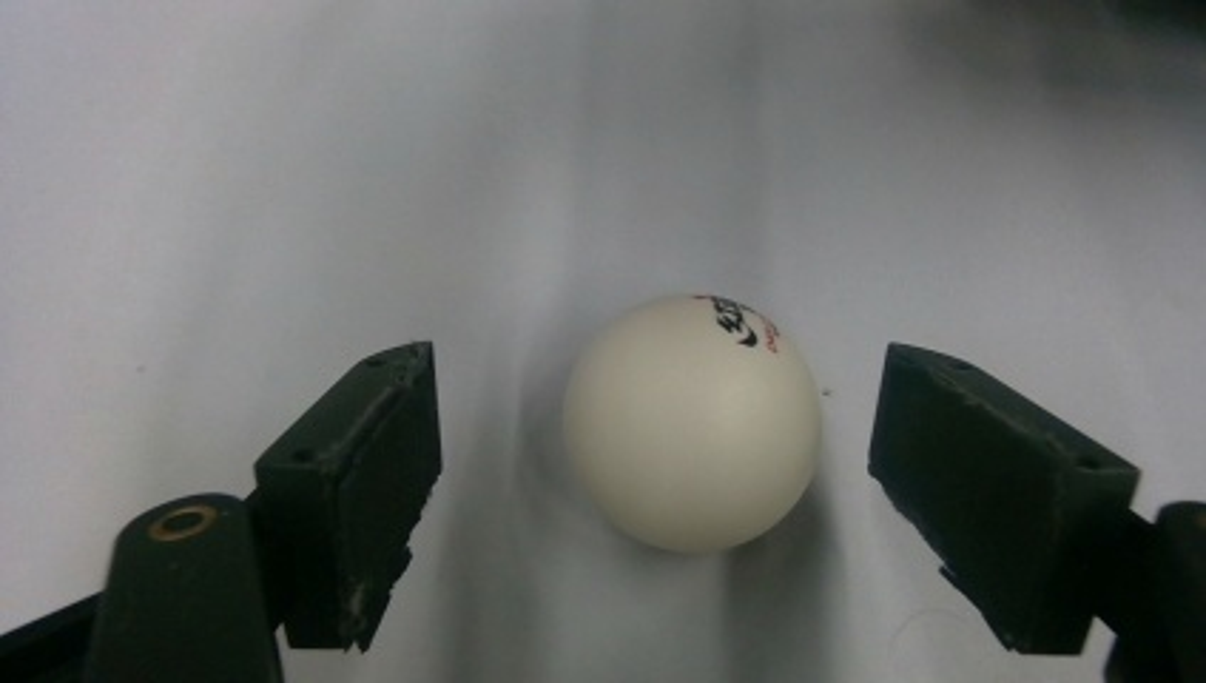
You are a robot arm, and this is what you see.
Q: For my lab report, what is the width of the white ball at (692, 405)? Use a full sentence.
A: The width across the white ball at (692, 405) works out to 38 mm.
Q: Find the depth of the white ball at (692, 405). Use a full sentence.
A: Measured from the camera, the white ball at (692, 405) is 84 mm away.
